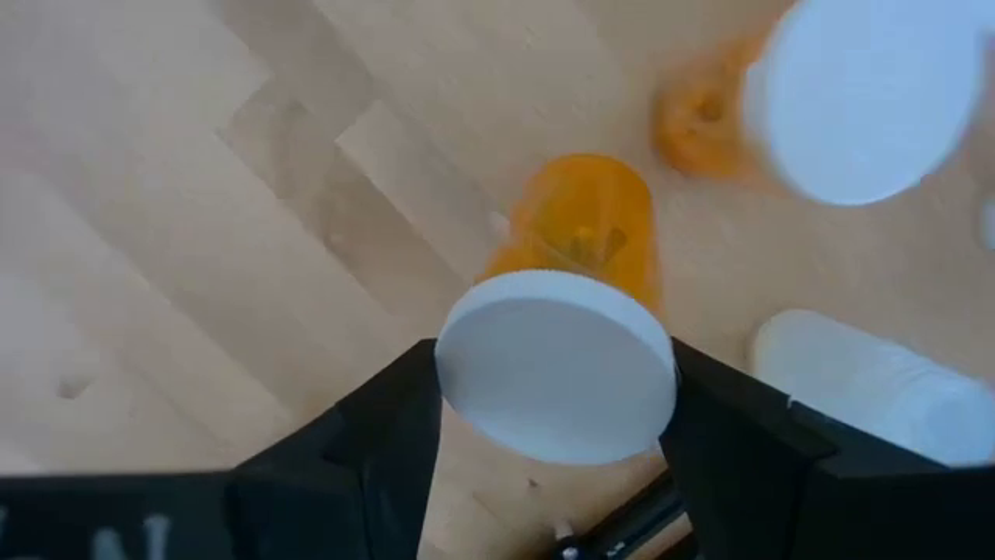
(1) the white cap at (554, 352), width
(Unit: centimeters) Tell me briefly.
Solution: The true width of the white cap at (554, 352) is 4.3 cm.
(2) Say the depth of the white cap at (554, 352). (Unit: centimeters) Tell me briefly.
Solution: Seen from the camera, the white cap at (554, 352) lies at a depth of 8.5 cm.
